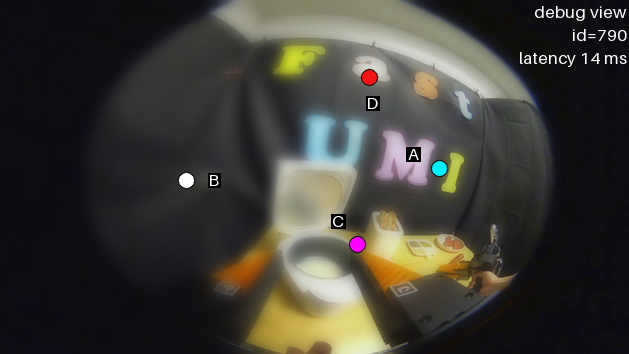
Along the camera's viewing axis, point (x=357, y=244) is 0.683 meters out.
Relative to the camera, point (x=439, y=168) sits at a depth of 0.761 meters.
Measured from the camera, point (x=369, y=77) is 0.678 meters away.
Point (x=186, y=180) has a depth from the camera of 0.597 meters.
